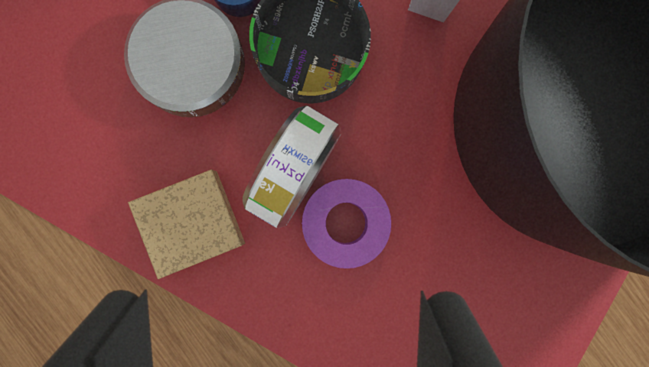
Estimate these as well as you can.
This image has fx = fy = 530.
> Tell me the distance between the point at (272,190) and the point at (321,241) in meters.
0.078
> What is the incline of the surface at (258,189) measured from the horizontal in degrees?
36
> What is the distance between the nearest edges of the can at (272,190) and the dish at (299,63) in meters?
0.010
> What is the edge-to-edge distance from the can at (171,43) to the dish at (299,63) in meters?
0.008
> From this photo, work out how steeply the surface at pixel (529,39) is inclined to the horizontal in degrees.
0
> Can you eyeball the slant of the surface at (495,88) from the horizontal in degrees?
88
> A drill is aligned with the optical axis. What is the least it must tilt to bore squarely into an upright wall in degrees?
87
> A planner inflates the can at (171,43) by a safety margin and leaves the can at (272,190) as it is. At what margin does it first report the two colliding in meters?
0.053
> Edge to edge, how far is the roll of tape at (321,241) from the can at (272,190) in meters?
0.004
